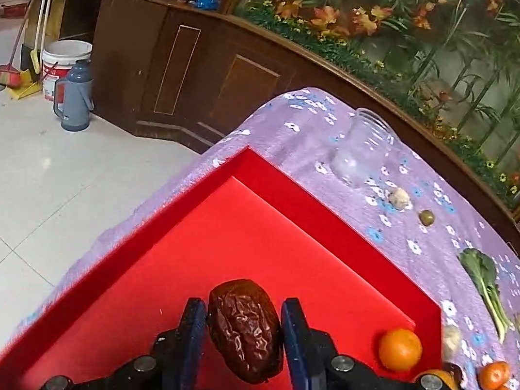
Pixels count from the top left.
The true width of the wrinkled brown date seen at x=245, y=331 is 3 cm.
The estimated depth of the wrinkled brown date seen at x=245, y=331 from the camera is 11 cm.
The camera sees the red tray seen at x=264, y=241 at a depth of 23 cm.
